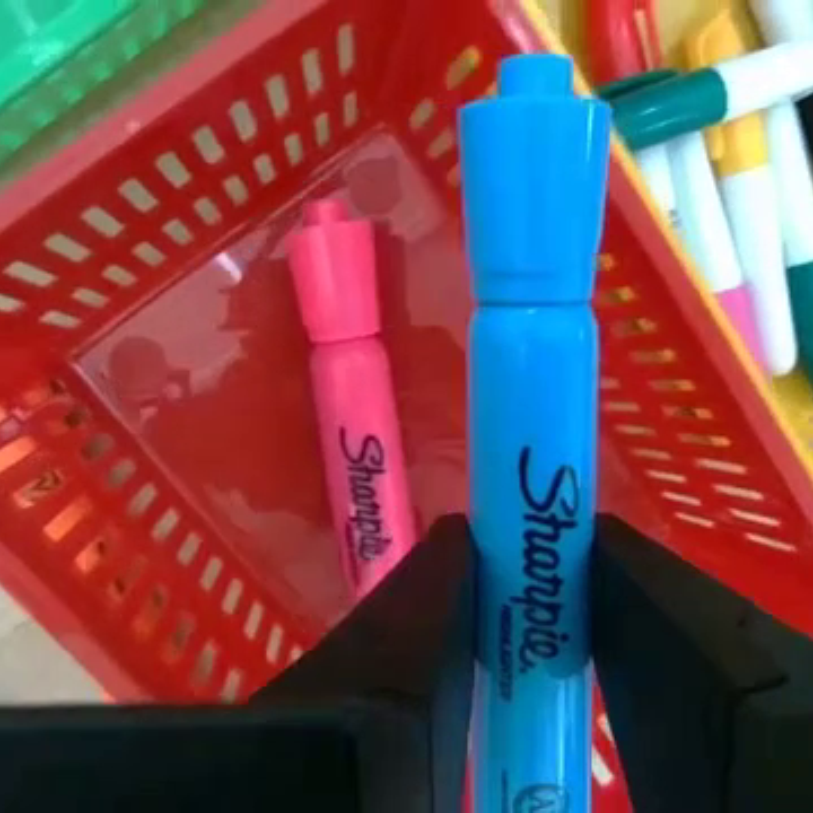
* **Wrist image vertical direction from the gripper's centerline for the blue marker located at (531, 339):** Up.
